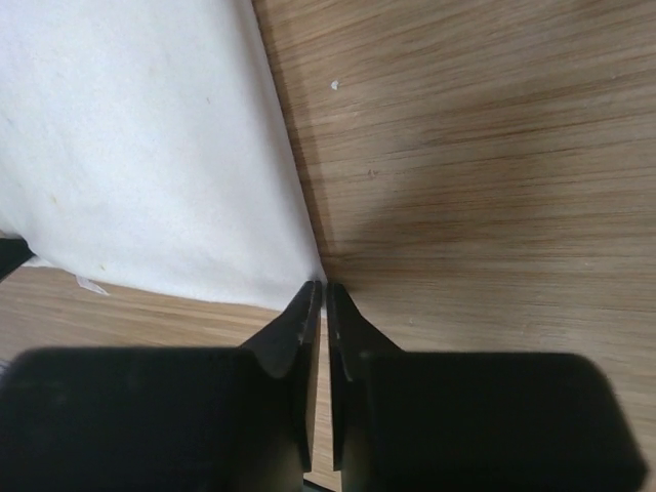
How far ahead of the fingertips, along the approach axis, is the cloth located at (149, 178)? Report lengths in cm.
~4.6 centimeters.

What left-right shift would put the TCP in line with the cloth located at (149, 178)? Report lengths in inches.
Left by 2.9 inches.

